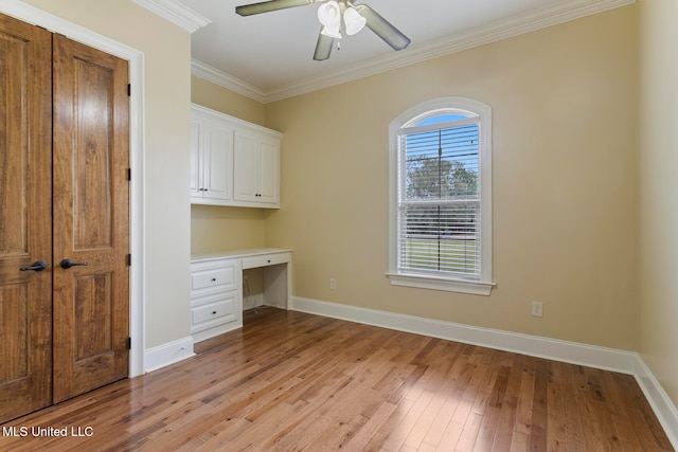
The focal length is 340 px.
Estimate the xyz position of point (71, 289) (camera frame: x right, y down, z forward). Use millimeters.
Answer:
(-1773, 421, 2230)

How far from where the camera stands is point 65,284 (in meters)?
2.20

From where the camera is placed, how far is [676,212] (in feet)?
5.98

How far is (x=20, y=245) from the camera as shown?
2.02 metres

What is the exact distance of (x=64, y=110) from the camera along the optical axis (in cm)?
218

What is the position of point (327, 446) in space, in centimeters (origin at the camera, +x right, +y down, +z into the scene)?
(-6, 117, 179)

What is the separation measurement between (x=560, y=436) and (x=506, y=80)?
2813 mm

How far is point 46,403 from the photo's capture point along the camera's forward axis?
2.12 m

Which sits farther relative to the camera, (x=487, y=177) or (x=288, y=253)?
(x=288, y=253)

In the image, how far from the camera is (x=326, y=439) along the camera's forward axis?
1.84 metres

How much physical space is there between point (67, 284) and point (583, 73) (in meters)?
4.19

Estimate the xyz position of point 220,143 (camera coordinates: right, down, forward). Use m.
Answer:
(-1.33, -0.93, 3.79)

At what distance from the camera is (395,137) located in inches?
146

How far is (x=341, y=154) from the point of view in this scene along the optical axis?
13.5ft

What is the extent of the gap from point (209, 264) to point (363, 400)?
6.64ft

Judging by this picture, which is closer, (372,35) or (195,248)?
(372,35)

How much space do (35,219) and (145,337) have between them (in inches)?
43.9

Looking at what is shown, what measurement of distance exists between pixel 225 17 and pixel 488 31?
7.87 feet

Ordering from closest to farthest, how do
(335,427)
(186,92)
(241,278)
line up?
1. (335,427)
2. (186,92)
3. (241,278)

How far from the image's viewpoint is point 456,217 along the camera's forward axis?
3.40 meters

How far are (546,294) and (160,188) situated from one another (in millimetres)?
3380

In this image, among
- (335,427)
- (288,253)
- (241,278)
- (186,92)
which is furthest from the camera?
(288,253)
